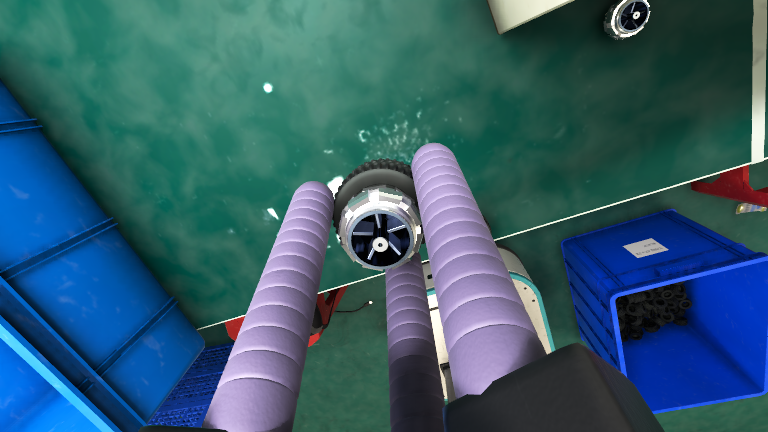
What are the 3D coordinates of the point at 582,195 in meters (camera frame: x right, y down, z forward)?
(0.212, -0.022, 0.343)

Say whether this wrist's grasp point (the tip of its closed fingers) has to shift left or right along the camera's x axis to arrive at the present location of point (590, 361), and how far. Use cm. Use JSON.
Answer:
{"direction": "right", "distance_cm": 2.6}

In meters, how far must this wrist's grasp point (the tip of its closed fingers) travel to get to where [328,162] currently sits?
0.221

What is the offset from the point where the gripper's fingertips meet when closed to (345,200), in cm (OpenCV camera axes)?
(-1.5, 0.0, -1.5)

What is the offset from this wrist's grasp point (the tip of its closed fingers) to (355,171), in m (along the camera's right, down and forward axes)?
(-0.011, -0.011, -0.016)

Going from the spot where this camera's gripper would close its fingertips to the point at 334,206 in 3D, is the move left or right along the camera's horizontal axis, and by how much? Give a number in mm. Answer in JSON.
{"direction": "left", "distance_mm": 19}

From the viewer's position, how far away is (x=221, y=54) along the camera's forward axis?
1.023 feet

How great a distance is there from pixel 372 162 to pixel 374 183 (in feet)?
0.044

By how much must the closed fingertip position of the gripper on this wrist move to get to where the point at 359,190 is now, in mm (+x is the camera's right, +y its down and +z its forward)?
(-9, -4, -16)

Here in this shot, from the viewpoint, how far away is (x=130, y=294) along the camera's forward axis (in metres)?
0.386

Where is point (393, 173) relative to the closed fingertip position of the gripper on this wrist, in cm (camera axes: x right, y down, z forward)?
(0.4, -1.0, -1.9)

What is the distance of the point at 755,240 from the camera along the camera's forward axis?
3.695ft

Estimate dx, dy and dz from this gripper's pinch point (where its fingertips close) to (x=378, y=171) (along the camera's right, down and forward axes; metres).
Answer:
(-0.002, -0.011, -0.019)

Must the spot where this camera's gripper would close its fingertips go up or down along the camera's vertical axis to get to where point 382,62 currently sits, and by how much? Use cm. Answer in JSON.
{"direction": "up", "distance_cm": 14.0}

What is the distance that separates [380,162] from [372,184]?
12mm

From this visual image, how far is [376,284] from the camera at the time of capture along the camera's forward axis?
1314mm

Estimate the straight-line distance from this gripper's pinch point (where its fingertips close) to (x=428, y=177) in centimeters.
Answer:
4.3

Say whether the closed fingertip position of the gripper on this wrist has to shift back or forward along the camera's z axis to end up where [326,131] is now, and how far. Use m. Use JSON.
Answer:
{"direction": "forward", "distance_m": 0.194}

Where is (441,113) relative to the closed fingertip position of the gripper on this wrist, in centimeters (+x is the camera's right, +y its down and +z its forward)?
(5.8, -9.6, 17.9)

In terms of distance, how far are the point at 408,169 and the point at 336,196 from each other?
0.100ft
